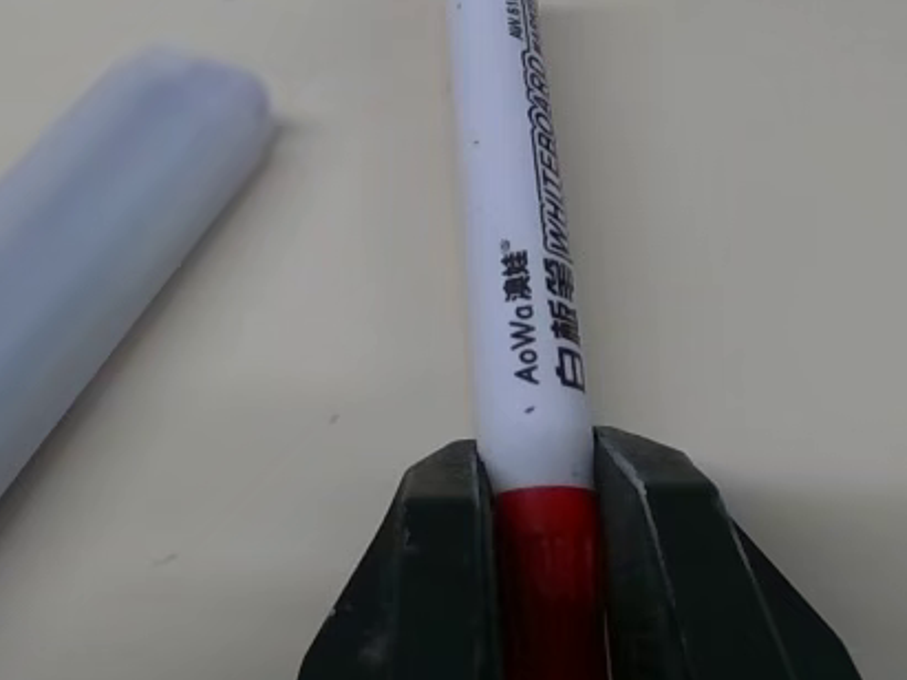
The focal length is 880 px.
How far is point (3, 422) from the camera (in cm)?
10.6
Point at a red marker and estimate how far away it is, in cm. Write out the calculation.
Position in the image: (530, 367)
Edge pixels: (472, 361), (580, 351)
Size in pixels = sqrt((580 - 472)**2 + (361 - 351)**2) = 108 px
Physical size ~ 1.2 cm
Distance from the camera = focal length * physical size / size in pixels = 880 * 1.2 / 108 = 9.8 cm
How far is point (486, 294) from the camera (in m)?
0.099
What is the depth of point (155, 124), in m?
0.130
